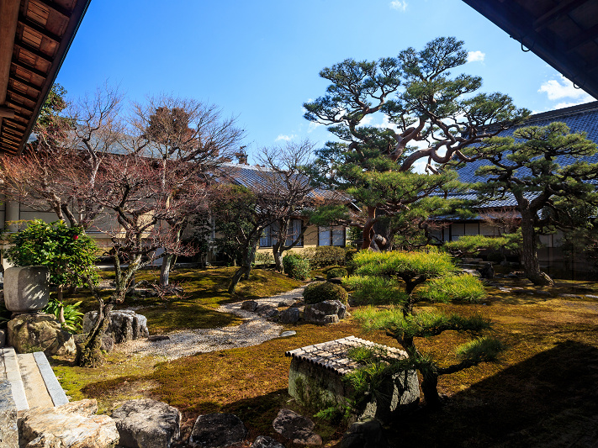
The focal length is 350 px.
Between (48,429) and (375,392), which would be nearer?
(48,429)

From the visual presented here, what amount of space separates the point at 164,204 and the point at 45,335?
407cm

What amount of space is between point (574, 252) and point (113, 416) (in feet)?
55.4

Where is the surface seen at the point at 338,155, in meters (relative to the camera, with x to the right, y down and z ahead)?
(1.33, -2.31, 11.93)

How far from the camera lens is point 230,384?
4.88 m

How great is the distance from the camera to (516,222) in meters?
16.0

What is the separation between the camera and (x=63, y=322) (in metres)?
6.18

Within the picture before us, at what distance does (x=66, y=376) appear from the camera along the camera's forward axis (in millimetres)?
4782

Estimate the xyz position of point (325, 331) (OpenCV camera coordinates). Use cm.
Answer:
(57, 229, 747)

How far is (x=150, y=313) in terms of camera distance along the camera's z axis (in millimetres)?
8679

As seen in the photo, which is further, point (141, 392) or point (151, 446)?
point (141, 392)

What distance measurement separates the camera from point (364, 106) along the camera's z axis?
40.4ft

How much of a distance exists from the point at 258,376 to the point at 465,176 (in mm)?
21507

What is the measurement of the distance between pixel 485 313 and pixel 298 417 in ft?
22.1

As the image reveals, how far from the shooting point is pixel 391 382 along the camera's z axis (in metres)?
3.88

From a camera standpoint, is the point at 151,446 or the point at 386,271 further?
the point at 386,271

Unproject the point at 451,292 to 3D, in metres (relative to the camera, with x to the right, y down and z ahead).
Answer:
(1.71, 0.76, 3.99)

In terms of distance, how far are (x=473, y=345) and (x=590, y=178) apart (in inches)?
418

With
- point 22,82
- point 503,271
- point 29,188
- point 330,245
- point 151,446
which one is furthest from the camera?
point 330,245

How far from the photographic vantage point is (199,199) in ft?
34.1

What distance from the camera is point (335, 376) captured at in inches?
154

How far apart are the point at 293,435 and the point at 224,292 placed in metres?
7.96

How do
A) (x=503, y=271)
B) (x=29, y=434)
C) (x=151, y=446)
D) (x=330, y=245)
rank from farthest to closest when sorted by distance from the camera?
(x=330, y=245), (x=503, y=271), (x=151, y=446), (x=29, y=434)
